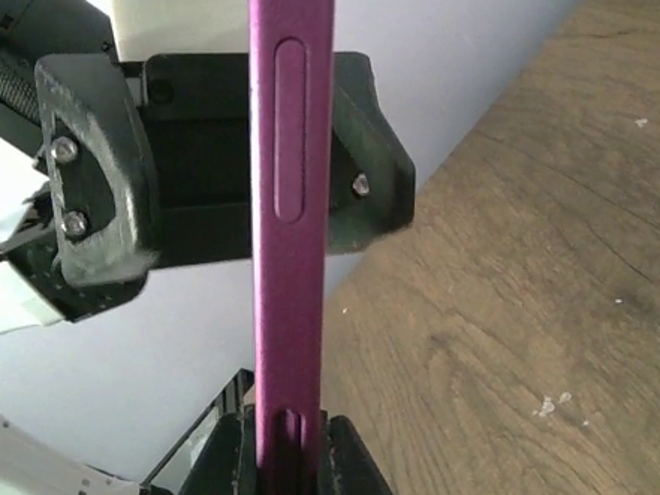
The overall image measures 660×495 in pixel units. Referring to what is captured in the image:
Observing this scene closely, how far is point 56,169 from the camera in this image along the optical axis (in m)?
0.161

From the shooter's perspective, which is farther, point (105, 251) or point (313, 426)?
point (105, 251)

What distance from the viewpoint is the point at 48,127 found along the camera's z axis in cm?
15.8

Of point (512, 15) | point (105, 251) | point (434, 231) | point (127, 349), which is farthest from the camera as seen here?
point (127, 349)

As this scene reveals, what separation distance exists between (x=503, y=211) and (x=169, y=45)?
44.7 centimetres

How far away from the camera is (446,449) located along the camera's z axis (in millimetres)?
475

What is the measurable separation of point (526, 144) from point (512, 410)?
0.279 m

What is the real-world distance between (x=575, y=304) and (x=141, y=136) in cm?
40.1

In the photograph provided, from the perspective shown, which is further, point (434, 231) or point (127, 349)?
point (127, 349)

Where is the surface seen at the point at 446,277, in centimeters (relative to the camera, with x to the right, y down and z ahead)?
(11.5, 2.9, 58.7)

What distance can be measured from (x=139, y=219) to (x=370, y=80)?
8.3 centimetres

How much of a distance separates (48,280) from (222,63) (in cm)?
17.1

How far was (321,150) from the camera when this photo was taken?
5.9 cm

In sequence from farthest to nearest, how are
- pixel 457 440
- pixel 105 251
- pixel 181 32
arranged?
pixel 457 440
pixel 181 32
pixel 105 251

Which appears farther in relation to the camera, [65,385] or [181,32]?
[65,385]

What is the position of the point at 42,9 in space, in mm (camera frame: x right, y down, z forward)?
(-116, -96, 226)

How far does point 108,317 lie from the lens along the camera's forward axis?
30.84 inches

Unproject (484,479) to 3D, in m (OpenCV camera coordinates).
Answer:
(0.112, 0.168, 0.432)

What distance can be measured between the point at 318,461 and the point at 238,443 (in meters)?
0.011

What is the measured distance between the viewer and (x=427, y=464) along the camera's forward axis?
48.2 centimetres

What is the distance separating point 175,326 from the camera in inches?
31.92

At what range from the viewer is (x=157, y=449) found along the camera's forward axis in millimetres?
907

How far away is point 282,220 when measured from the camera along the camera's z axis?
0.201 feet
